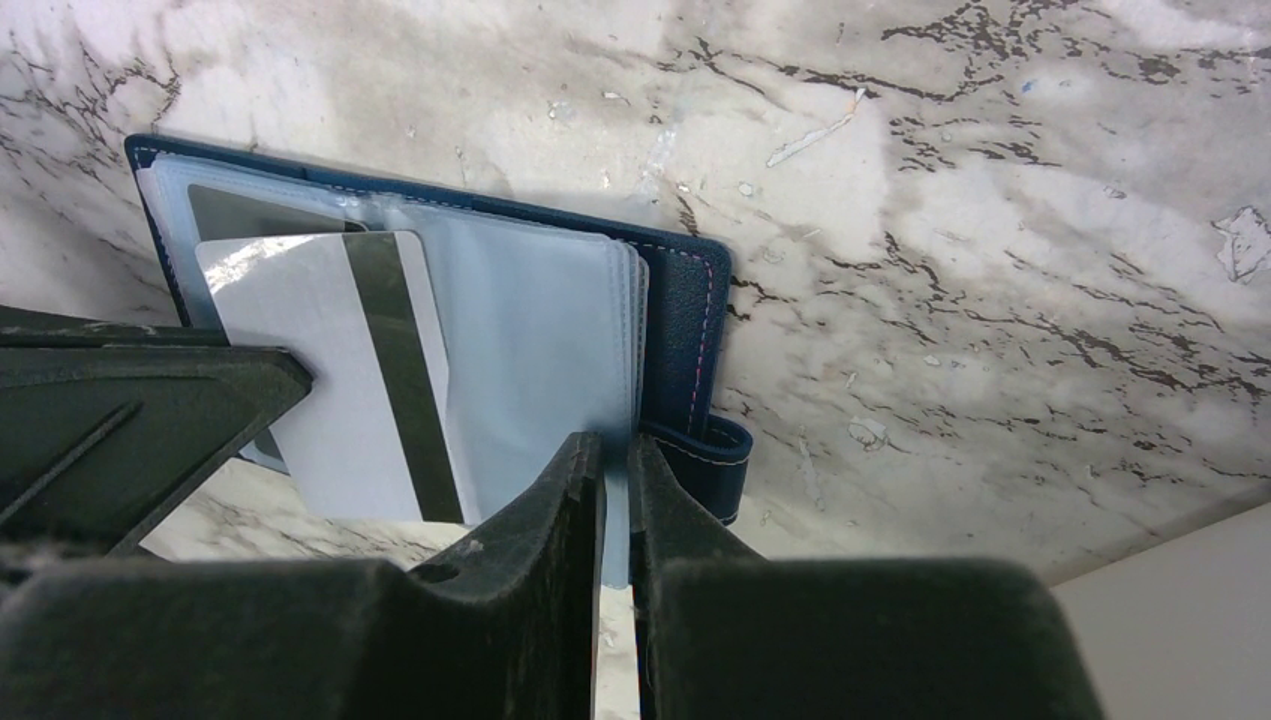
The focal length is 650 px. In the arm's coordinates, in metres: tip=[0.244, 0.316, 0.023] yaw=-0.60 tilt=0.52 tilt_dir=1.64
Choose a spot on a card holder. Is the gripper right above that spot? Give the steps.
Card holder: at (703, 441)
Spot straight below the gripper: (633, 420)
Offset right in the image ≈ 0.019 m
Offset up in the image ≈ 0.001 m
Image right, in the arm's axes = (cos(yaw), sin(yaw)) = (cos(-0.60), sin(-0.60)) = (0.825, -0.565)
Image up, in the arm's axes = (-sin(yaw), cos(yaw)) = (0.565, 0.825)
Move = offset right × image right + offset up × image up = 0.019 × (0.825, -0.565) + 0.001 × (0.565, 0.825) = (0.016, -0.010) m
New position = tip + move = (0.244, 0.316) + (0.016, -0.010) = (0.260, 0.306) m
Length of the move = √(0.016² + (-0.010)²) = 0.019 m
Lined up (within 0.02 m)? 0.019 < 0.02, so yes
